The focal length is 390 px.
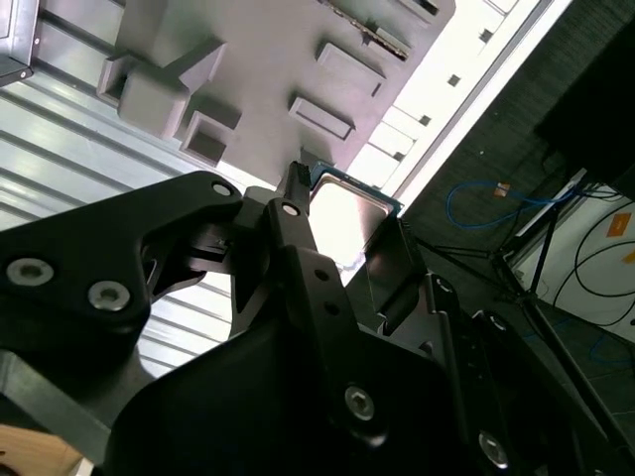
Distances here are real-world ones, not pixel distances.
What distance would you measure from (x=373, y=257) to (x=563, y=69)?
4.183ft

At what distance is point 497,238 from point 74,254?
155.4 centimetres

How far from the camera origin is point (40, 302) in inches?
2.31

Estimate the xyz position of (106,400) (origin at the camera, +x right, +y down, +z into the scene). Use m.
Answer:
(-0.034, 0.026, 0.062)

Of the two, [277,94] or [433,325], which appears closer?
[433,325]

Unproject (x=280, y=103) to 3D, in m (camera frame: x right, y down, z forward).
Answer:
(-0.031, -0.113, 0.334)

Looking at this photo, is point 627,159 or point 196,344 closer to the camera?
point 196,344

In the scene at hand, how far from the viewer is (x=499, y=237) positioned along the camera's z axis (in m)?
1.447

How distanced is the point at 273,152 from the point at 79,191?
0.200 meters

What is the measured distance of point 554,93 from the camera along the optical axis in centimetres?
115.5

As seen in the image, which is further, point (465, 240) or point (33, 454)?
point (465, 240)

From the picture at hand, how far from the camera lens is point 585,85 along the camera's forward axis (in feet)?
3.649

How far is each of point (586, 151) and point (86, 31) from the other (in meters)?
1.149

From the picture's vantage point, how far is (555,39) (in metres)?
1.073

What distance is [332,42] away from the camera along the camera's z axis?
308 millimetres

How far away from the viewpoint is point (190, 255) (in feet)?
0.360

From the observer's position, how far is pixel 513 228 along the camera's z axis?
4.668 ft

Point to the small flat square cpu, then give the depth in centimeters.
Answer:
(346, 213), 15.8 centimeters
